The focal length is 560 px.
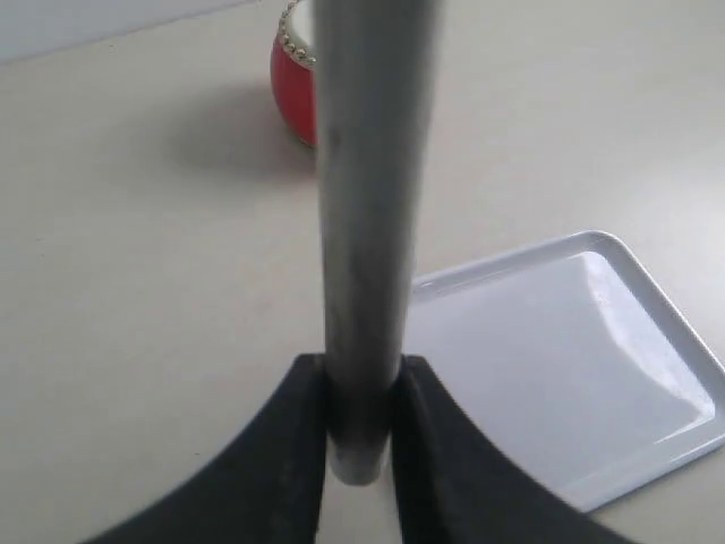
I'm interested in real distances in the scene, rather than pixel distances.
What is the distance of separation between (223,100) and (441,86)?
231 millimetres

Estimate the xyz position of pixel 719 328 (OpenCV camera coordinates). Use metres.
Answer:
(0.292, 0.066, 0.458)

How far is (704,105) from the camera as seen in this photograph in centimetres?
62.4

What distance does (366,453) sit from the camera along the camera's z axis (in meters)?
0.11

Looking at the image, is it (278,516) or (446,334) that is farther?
(446,334)

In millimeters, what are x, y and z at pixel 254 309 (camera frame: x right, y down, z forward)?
(-82, 49, 431)

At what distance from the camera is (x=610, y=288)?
472mm

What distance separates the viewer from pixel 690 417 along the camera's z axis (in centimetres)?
41.1

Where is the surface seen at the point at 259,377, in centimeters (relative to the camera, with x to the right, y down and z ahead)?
(-7.2, 9.4, 40.0)

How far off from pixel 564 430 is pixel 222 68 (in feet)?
1.55

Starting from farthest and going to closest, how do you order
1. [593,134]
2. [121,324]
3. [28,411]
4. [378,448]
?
[593,134] → [121,324] → [28,411] → [378,448]

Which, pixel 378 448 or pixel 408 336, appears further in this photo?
pixel 408 336

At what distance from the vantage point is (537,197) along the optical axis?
1.716 ft

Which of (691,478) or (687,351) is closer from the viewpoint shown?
(691,478)

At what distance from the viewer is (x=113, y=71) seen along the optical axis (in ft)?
1.89

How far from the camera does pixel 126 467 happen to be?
35.9cm

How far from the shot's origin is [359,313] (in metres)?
0.09

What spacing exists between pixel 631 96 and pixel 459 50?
0.20m

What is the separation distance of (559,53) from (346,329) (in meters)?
0.66

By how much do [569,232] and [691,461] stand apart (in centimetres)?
20.1

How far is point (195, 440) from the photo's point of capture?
37.2cm

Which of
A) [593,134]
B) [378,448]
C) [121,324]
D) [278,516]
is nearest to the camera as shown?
[278,516]

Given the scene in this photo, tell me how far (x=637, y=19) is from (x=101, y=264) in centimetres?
68.7
